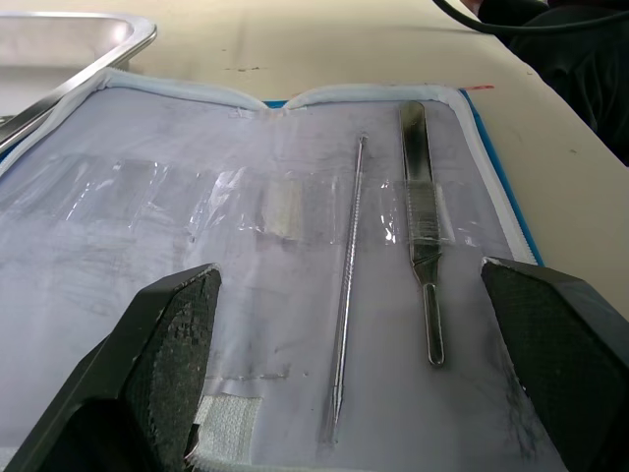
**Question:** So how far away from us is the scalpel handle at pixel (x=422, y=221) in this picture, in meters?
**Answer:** About 0.12 meters from the camera.

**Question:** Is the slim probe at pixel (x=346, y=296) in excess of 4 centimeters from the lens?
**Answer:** Yes

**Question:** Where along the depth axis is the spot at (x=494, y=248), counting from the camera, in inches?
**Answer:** Roughly 4 inches.

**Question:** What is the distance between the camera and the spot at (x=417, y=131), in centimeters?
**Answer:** Roughly 16 centimeters.

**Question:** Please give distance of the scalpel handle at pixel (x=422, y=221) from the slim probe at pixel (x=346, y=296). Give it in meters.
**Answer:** I'd say 0.04 meters.

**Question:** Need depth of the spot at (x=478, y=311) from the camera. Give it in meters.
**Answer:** Around 0.10 meters.

